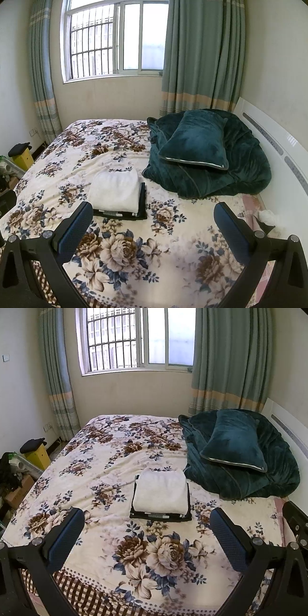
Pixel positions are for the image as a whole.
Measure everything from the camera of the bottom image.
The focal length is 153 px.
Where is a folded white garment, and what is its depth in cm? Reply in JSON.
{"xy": [161, 491], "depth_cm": 70.6}
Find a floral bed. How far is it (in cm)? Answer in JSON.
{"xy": [105, 474], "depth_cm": 97.1}
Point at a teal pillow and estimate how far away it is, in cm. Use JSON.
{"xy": [234, 442], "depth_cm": 79.1}
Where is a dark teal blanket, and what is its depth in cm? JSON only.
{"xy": [257, 474], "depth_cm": 71.1}
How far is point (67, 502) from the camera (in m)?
0.799
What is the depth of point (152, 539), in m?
0.654
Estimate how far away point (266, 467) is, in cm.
66.9
